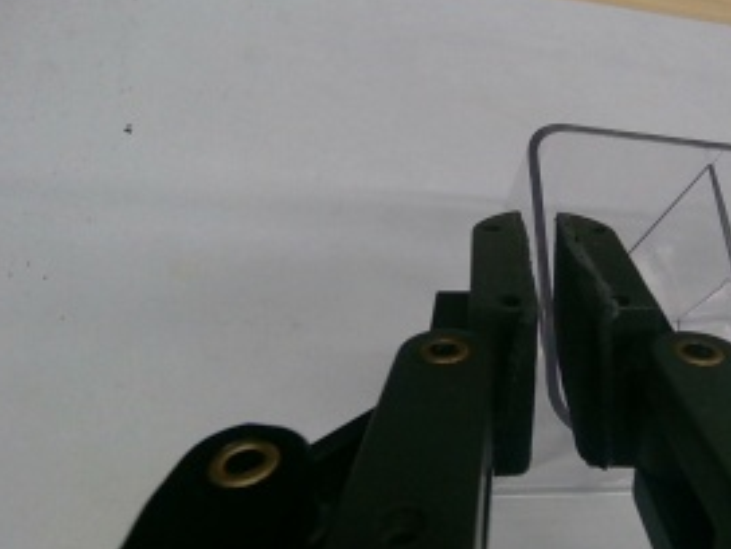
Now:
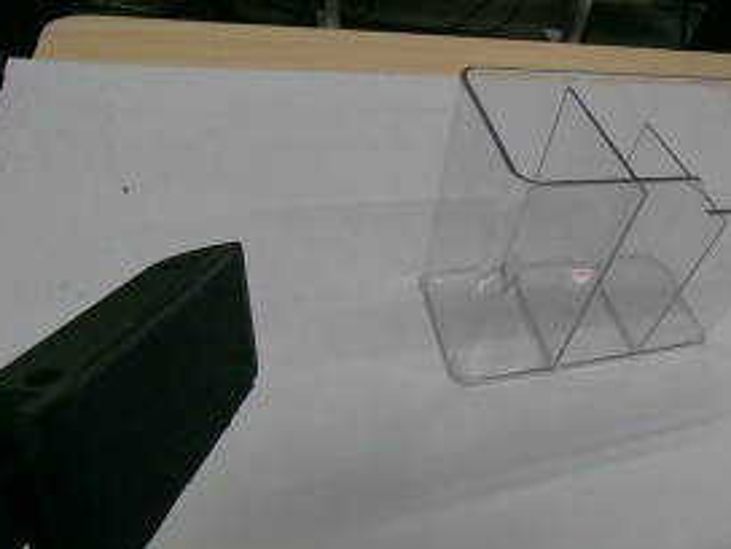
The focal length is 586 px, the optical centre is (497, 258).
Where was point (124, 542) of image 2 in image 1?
on the gripper
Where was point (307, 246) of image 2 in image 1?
[327, 246]
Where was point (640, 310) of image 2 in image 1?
hidden
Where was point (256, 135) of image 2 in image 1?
[303, 65]
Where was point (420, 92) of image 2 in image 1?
[529, 21]
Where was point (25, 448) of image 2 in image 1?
on the gripper
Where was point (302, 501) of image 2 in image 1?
out of view
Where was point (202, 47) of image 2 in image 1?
out of view
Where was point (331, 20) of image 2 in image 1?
out of view
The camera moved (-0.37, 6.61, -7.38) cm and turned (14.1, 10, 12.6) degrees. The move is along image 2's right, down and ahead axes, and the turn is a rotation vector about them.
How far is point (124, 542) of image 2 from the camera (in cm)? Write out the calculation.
Same point in image 1: it moves with the camera, so can't triangulate
Estimated depth ~ 6.1 cm
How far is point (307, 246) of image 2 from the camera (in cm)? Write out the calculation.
Same point in image 1: (327, 246)
Lens distortion: small
Corrected for the turn = (327, 246) rotated by (-14.1, -10, -12.6) degrees = (219, 450)
Parallax in y = 450 - 246 = 204 px
Pixels from centre = 450 - 258 = 192 px
Depth = (focal length * move down - pixels from centre * move ahead) / parallax = (586 * 6.61 - 192 * (-7.38)) / 204 = (3873.46 - (-1416.96)) / 204 = 5290.42 / 204 = 25.9 cm
